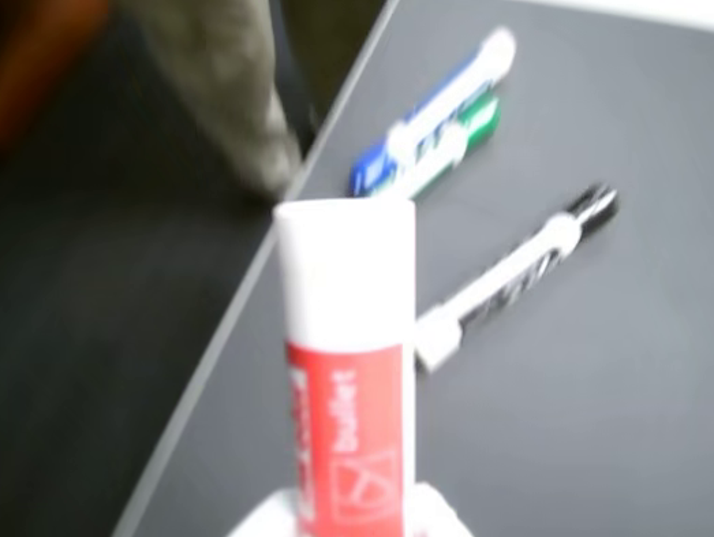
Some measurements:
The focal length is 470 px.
(1) What distance is there between the surface at (537, 94) and the surface at (598, 530)? Give it in cm.
Solution: ~20.4 cm.
(2) What distance is there between the surface at (675, 193) and the surface at (560, 362)? Give it in cm.
Solution: ~10.1 cm.
(3) What distance is there between the surface at (512, 383) and the surface at (51, 189)? Give it in cm.
Solution: ~78.9 cm.
